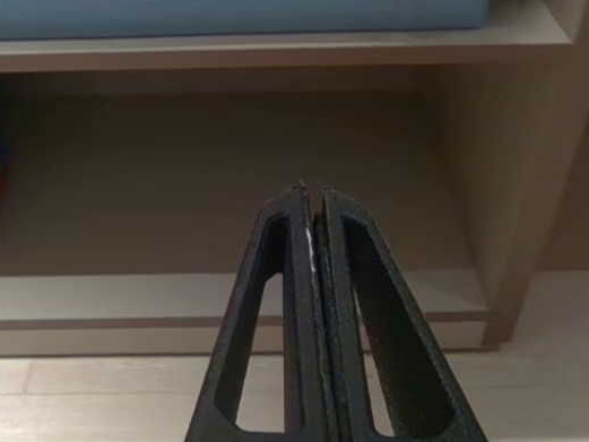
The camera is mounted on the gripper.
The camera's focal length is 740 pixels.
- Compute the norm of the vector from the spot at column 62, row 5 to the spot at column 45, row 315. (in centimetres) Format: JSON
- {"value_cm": 39.5}
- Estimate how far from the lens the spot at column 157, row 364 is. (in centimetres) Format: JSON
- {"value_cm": 91.5}
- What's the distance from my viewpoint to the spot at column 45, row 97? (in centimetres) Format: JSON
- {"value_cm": 120.3}
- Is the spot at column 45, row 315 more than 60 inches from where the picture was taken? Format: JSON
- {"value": false}
